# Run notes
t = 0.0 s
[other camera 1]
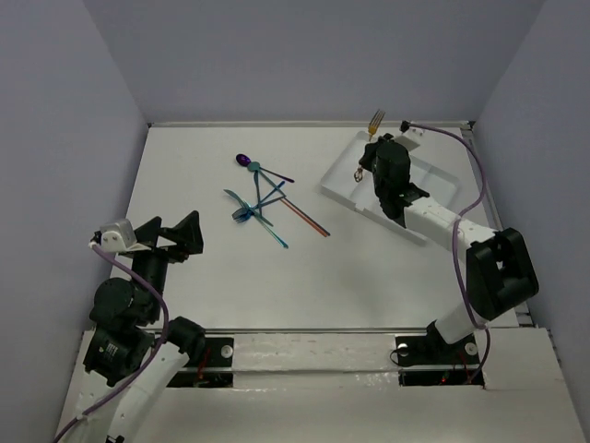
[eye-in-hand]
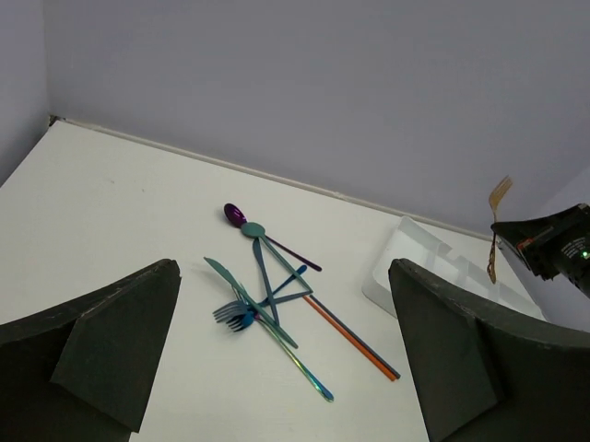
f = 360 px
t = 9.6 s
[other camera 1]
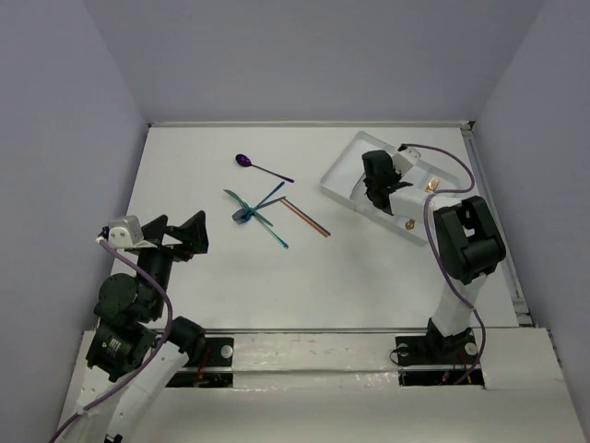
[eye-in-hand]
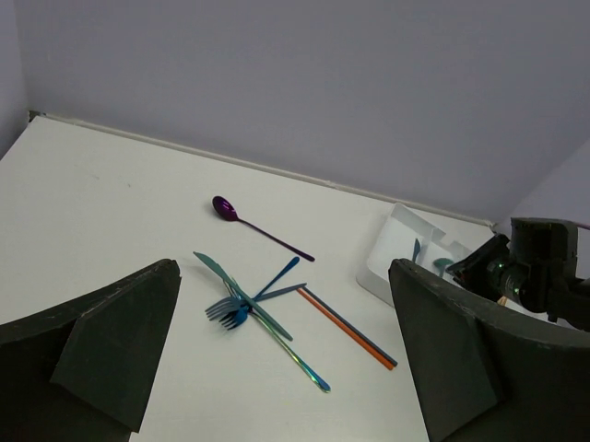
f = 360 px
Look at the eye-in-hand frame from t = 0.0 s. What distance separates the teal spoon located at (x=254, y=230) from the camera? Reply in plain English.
The camera sees the teal spoon located at (x=254, y=230) at a depth of 64.6 cm.
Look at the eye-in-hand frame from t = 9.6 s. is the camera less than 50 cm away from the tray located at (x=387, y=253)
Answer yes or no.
no
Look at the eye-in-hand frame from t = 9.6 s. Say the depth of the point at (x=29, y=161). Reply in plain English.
The point at (x=29, y=161) has a depth from the camera of 56.3 cm.
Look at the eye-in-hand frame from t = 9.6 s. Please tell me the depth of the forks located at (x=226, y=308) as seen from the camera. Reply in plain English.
The forks located at (x=226, y=308) is at a depth of 50.0 cm.
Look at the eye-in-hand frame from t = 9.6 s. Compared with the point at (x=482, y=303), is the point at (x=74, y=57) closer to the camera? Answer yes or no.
no
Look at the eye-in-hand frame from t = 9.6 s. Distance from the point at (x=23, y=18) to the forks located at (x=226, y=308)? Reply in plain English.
The forks located at (x=226, y=308) and the point at (x=23, y=18) are 55.5 cm apart.
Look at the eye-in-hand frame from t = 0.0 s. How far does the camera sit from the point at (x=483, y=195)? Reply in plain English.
The distance from the camera to the point at (x=483, y=195) is 93.8 cm.
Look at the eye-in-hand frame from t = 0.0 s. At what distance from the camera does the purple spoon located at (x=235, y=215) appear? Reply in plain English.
Along the camera's viewing axis, the purple spoon located at (x=235, y=215) is 64.0 cm out.
